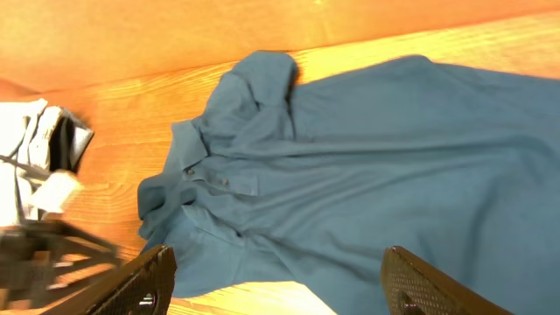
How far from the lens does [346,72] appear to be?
0.474 meters

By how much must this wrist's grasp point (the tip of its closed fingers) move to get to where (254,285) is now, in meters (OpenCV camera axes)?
(-0.036, 0.163, 0.338)

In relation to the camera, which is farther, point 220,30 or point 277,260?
point 220,30

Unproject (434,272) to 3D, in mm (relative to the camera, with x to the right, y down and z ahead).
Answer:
(39, 29, 71)

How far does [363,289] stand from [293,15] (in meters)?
0.414

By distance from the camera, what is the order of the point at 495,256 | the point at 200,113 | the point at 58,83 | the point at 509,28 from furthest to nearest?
1. the point at 58,83
2. the point at 200,113
3. the point at 509,28
4. the point at 495,256

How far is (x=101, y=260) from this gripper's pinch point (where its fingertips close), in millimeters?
299

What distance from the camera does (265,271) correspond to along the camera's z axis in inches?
16.88

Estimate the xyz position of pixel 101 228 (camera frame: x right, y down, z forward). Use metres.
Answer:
(-0.362, 0.149, 0.580)

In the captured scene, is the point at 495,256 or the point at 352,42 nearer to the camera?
the point at 495,256

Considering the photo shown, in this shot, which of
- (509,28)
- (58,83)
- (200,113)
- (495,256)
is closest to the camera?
(495,256)

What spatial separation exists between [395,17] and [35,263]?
541mm

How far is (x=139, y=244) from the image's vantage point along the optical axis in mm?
533

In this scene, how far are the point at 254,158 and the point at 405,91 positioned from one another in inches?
10.33

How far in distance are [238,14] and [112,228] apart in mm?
476

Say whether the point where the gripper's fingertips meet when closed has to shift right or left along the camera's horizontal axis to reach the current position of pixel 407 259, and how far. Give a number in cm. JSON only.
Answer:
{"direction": "right", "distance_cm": 3.6}

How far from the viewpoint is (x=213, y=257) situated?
46.5 cm

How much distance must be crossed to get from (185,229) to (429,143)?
0.417 metres

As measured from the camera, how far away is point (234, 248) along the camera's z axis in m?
0.456

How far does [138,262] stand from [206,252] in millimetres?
426

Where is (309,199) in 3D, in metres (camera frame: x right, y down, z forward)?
(0.049, 0.067, 0.437)

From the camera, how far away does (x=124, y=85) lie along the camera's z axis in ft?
2.224

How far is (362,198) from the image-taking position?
0.410 meters

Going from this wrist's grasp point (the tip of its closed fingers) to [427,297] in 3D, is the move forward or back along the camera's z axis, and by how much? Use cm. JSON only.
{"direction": "back", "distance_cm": 2.7}

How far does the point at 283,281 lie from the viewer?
41.7 centimetres

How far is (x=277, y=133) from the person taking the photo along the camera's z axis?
0.464m

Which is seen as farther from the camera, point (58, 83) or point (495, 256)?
point (58, 83)
